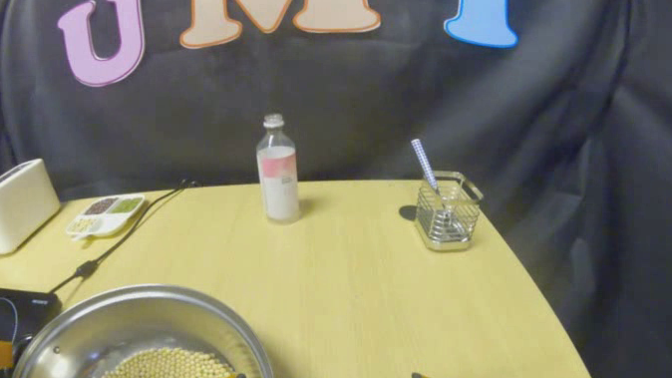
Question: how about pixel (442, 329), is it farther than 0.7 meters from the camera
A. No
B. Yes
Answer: A. No

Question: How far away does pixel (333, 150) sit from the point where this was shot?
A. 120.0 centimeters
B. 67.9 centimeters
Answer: B. 67.9 centimeters

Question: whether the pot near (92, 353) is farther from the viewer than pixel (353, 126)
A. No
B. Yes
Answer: A. No

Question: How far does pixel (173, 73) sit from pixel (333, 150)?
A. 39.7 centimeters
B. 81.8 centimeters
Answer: A. 39.7 centimeters

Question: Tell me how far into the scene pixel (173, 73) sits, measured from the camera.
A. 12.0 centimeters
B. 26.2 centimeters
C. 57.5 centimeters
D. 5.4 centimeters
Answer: C. 57.5 centimeters

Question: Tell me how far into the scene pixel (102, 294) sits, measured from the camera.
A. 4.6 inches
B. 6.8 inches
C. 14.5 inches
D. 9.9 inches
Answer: D. 9.9 inches

